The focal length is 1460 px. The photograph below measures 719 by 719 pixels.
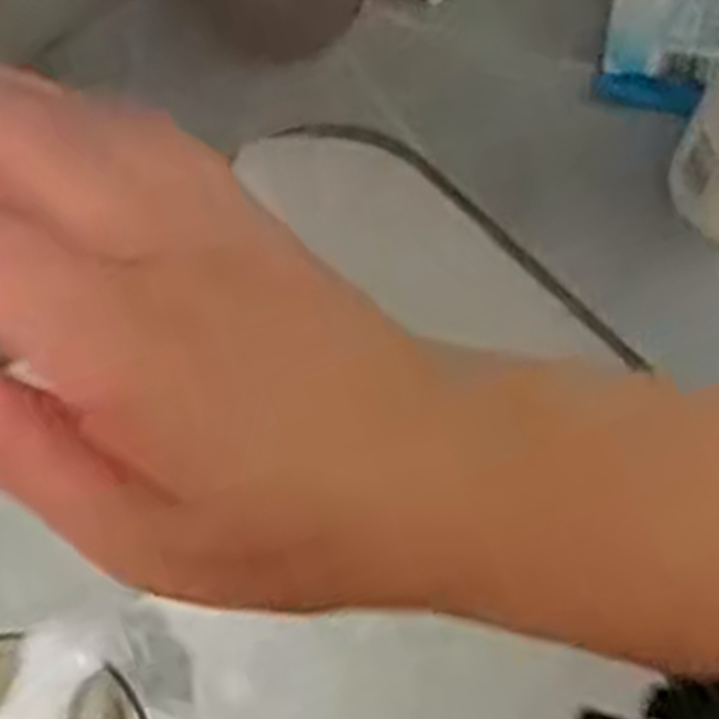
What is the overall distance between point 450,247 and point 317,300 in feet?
0.877

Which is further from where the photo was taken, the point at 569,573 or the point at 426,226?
the point at 426,226

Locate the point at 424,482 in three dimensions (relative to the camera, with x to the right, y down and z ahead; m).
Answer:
(0.013, 0.024, 0.290)

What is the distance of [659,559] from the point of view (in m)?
0.284

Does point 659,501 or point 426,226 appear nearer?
point 659,501

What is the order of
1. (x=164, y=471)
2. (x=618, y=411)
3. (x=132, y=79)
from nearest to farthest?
(x=164, y=471) < (x=618, y=411) < (x=132, y=79)

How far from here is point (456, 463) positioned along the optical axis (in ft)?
0.968

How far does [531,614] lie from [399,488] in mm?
35

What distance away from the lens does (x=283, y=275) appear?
0.292m

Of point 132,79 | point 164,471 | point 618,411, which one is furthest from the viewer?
point 132,79

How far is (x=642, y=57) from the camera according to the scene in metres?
0.543

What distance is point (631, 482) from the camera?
292mm

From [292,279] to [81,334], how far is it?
4.7cm

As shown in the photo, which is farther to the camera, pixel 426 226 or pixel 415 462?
pixel 426 226

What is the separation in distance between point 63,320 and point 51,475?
3.5 cm

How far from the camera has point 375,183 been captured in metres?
0.557

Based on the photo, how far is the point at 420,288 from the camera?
1.843 feet

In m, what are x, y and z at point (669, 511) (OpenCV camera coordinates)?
(0.061, 0.030, 0.288)

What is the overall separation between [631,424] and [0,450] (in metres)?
0.126

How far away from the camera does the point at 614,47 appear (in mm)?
549

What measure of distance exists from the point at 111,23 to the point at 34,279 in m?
0.292

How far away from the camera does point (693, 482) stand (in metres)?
0.289

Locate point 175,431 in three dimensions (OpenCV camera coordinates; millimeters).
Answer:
(-34, 13, 271)
